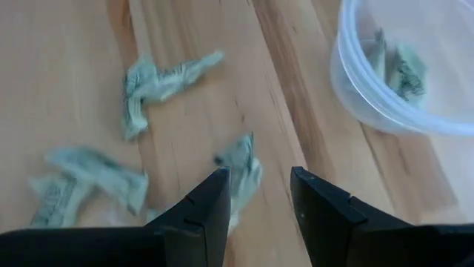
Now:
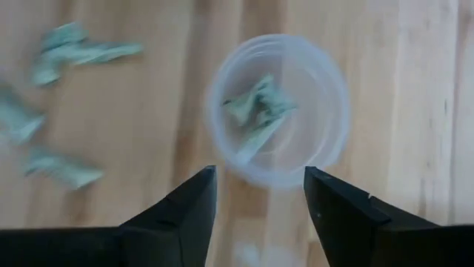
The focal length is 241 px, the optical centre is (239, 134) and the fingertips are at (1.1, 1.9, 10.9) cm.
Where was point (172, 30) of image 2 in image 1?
[242, 25]
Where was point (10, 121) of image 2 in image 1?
[116, 189]
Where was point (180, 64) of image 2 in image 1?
[266, 56]
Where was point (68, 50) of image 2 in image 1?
[149, 85]
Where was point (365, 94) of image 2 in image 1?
out of view
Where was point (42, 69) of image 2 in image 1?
[130, 118]
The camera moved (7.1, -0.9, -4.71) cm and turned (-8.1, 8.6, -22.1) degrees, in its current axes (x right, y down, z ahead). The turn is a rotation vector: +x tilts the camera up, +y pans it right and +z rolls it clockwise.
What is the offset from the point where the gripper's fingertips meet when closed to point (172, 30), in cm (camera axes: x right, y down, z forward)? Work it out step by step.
Same point in image 1: (242, 25)
Lens distortion: small
Corrected for the turn = (242, 25) rotated by (8.1, -8.6, 22.1) degrees = (256, -15)
Disparity in x = 256 - 172 = 84 px
Pixels from centre = 256 - 239 = 17 px
Depth = (focal length · move right - pixels from centre · move ahead) / disparity = (241 · 7.1 - 17 · (-4.71)) / 84 = (1711.1 - (-80.07)) / 84 = 1791.17 / 84 = 21.3 cm
Right of the camera = (x - centre x) · depth / focal length = (172 - 239) · 21.3 / 241 = -5.9 cm
Down from the camera = (y - centre y) · depth / focal length = (30 - 134) · 21.3 / 241 = -9.2 cm
From the fingertips = (right, down, depth) - fingertips = (-5.9, -9.2, 21.3) - (1.1, 1.9, 10.9) = (-7.0, -11.1, 10.4) cm
Between the fingers? no
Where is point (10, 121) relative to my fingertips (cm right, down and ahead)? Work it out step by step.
Same point in image 1: (116, 189)
Lens distortion: small
Corrected for the turn = (116, 189) rotated by (8.1, -8.6, 22.1) degrees = (62, 97)
Disparity in x = 62 - 10 = 52 px
Pixels from centre = 62 - 239 = -177 px
Depth = (focal length · move right - pixels from centre · move ahead) / disparity = (241 · 7.1 - (-177) · (-4.71)) / 52 = (1711.1 - 833.67) / 52 = 877.43 / 52 = 16.9 cm
Right of the camera ≈ -16.3 cm
Down from the camera ≈ -0.9 cm
From the fingertips = (right, down, depth) - fingertips = (-16.3, -0.9, 16.9) - (1.1, 1.9, 10.9) = (-17.4, -2.8, 6.0) cm
Between the fingers? no
